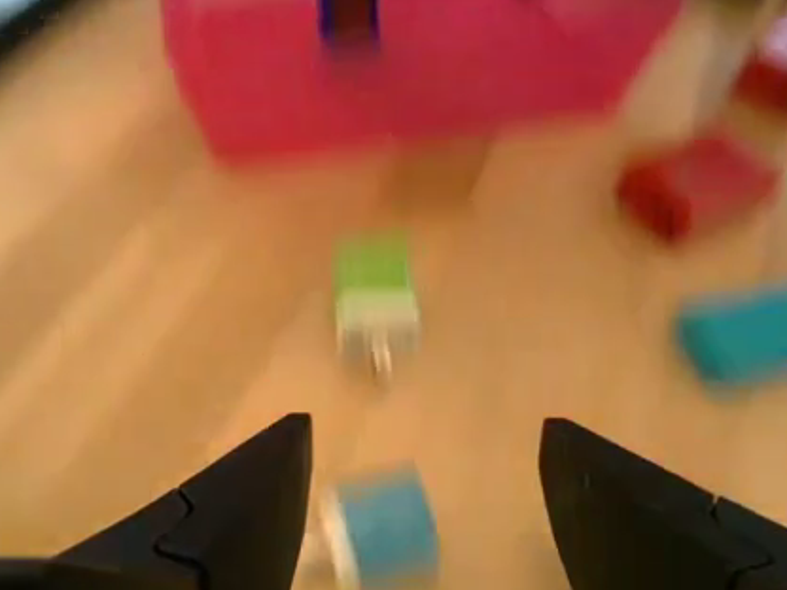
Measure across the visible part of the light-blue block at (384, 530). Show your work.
Actual size ~ 3.4 cm
Edges: (328, 545), (431, 519)
Size in the image = sqrt((431 - 328)**2 + (545 - 519)**2) = 106 px
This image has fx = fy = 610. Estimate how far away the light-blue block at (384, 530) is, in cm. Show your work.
Depth = focal length * actual size / size in the image = 610 * 3.4 / 106 = 19.6 cm
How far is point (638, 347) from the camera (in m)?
0.262
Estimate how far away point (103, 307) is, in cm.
26.9
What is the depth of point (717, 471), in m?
0.232
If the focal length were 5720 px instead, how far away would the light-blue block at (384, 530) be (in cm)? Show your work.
Depth = focal length * actual size / size in the image = 5720 * 3.4 / 106 = 183.5 cm
